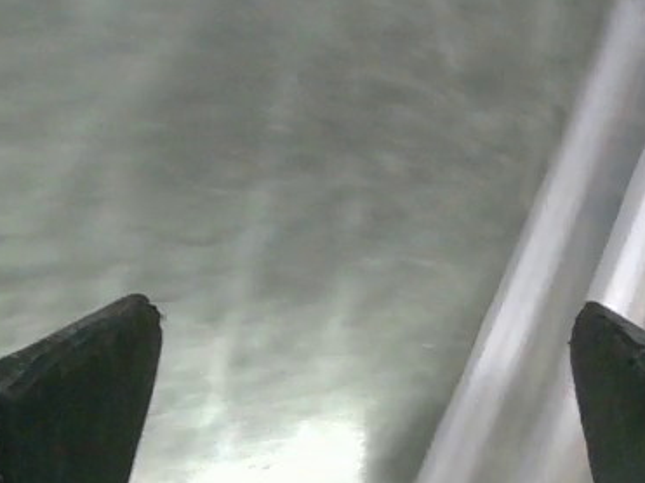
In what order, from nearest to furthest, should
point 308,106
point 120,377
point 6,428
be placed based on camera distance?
point 6,428 < point 120,377 < point 308,106

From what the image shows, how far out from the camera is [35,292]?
0.282 m

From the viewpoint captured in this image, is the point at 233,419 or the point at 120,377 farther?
the point at 233,419

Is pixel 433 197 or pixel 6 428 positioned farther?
pixel 433 197

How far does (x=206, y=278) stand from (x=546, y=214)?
132 mm

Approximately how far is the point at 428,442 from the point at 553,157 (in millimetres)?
122

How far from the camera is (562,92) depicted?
0.933ft

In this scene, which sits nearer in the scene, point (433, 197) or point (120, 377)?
point (120, 377)

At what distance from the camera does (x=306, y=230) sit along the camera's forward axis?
0.933 ft

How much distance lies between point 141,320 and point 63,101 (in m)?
0.160

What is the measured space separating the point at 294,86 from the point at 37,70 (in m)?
0.091

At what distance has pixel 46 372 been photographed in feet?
0.347

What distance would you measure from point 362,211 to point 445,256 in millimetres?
37

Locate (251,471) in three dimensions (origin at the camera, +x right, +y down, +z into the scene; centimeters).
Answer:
(-2.6, 8.8, 29.1)

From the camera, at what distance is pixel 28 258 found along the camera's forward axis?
0.281 meters

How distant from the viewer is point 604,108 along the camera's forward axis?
0.283 m

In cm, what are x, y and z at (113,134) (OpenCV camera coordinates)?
(-7.5, -3.9, 27.9)

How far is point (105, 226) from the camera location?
0.281m

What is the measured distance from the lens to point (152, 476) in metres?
0.290

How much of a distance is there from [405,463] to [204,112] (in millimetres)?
155

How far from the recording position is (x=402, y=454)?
29.4 cm

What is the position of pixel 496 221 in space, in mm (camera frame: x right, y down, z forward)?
(68, -8, 288)

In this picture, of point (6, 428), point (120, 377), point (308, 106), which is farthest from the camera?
point (308, 106)
